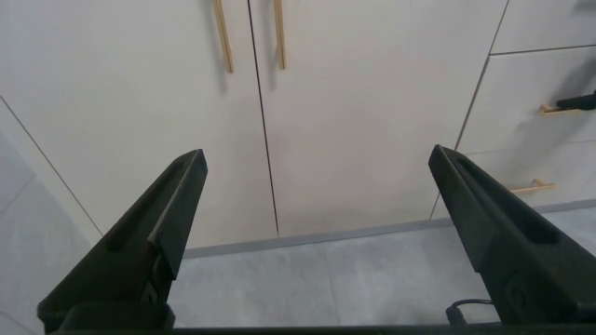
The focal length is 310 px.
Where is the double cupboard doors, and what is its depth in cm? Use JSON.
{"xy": [251, 112], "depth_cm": 53.1}
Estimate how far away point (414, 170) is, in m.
0.684
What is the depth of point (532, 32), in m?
0.514
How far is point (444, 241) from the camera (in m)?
0.872
